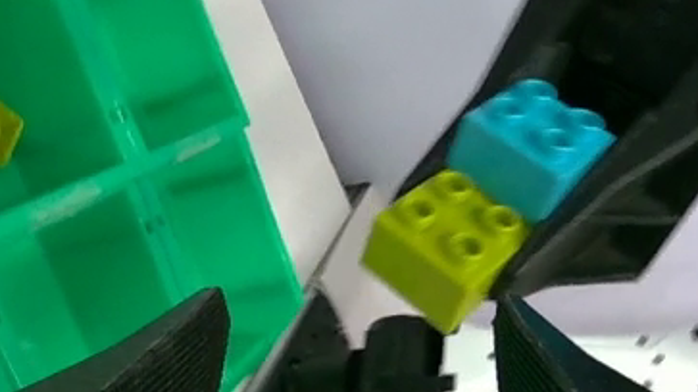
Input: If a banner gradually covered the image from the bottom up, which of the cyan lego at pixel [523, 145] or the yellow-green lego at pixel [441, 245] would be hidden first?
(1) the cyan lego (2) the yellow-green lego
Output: 2
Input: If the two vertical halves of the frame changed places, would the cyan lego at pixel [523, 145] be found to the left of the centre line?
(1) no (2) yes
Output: 2
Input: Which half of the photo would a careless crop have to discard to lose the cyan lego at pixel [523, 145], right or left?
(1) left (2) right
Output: 2
